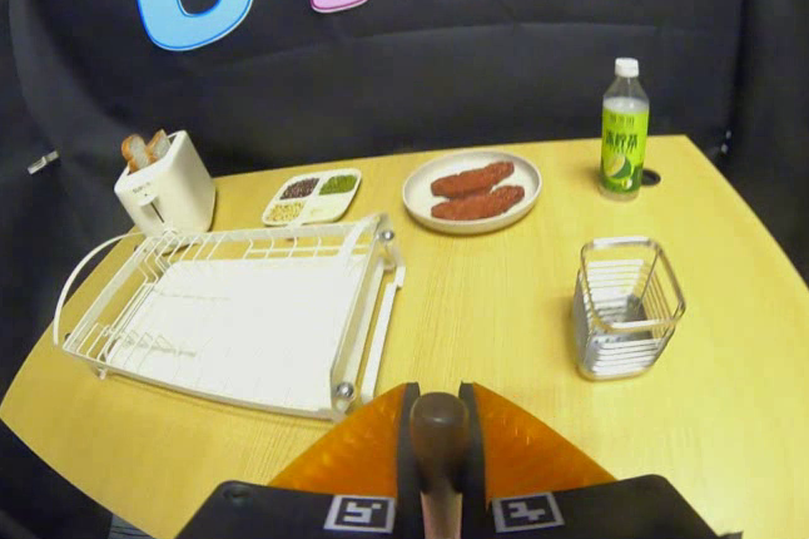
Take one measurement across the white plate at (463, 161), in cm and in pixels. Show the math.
Real size ≈ 19.7 cm
Edges: (402, 192), (539, 192)
Size in the image = 539 - 402 = 137 px
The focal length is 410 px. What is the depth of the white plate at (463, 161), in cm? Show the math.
Distance = focal length · real size / size in the image = 410 · 19.7 / 137 = 59.0 cm
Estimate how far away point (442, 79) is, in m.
0.73
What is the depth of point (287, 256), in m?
0.54
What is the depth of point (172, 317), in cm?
46.4
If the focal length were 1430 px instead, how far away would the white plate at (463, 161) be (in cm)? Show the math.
Distance = focal length · real size / size in the image = 1430 · 19.7 / 137 = 205.6 cm
